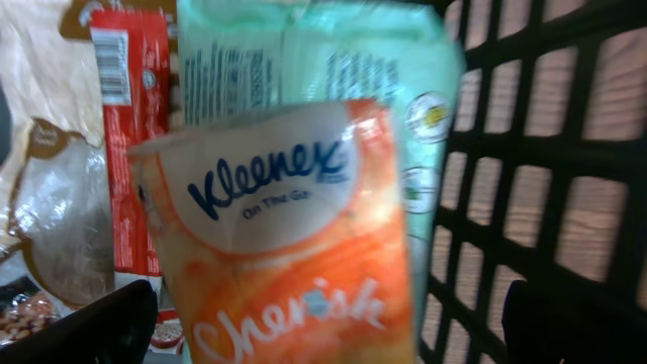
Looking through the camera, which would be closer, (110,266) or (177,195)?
(177,195)

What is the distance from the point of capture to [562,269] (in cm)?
9.4

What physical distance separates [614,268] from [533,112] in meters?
0.052

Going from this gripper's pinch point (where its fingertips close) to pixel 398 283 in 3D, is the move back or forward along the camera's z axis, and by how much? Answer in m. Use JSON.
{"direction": "back", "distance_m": 0.023}

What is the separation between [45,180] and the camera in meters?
0.173

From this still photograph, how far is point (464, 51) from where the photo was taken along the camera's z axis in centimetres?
14.6

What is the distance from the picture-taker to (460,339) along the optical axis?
0.140 m

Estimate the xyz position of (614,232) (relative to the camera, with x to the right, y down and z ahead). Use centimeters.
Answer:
(7.2, 1.2, 8.1)

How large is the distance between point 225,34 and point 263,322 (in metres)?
0.071

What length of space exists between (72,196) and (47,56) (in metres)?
0.070

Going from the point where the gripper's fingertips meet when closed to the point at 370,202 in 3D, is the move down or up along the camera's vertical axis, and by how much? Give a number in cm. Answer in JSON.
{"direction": "up", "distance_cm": 3.0}

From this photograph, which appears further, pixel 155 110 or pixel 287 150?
pixel 155 110

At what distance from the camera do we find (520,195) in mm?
111

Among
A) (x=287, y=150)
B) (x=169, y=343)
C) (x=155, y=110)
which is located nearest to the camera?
(x=287, y=150)

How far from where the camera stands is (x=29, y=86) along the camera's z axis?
165 millimetres

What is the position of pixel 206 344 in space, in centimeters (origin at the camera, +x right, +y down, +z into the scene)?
(-2.6, 3.6, 7.2)

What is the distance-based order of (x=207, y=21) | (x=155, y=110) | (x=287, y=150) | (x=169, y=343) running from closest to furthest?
(x=287, y=150), (x=207, y=21), (x=155, y=110), (x=169, y=343)

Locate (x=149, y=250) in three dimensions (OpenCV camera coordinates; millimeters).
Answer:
(-87, 33, 161)

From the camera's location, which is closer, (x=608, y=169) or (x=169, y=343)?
(x=608, y=169)

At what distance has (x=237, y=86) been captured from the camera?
0.274 feet

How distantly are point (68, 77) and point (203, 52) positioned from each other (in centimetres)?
12.0

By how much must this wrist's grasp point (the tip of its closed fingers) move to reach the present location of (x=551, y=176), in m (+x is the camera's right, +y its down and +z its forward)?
(0.070, -0.036, 0.004)

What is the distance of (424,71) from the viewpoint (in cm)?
8.3

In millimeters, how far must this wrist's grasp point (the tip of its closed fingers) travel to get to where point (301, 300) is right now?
28

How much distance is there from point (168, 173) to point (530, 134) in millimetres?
109

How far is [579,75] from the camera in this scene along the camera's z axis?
9.1 cm
